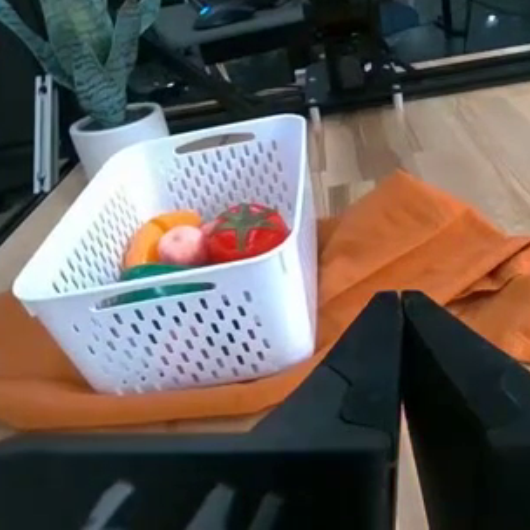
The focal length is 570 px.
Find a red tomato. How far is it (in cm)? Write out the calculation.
Pixel: (248, 227)
Endpoints: (209, 238), (282, 223)
Size in pixels = sqrt((282 - 209)**2 + (238 - 223)**2) = 75 px
Physical size ~ 5.1 cm
Distance = focal length * physical size / size in pixels = 570 * 5.1 / 75 = 38.8 cm
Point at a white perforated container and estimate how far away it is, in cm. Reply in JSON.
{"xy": [225, 335], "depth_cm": 29.6}
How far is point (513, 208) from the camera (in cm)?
45.5
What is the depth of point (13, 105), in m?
0.826
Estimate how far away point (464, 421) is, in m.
0.064
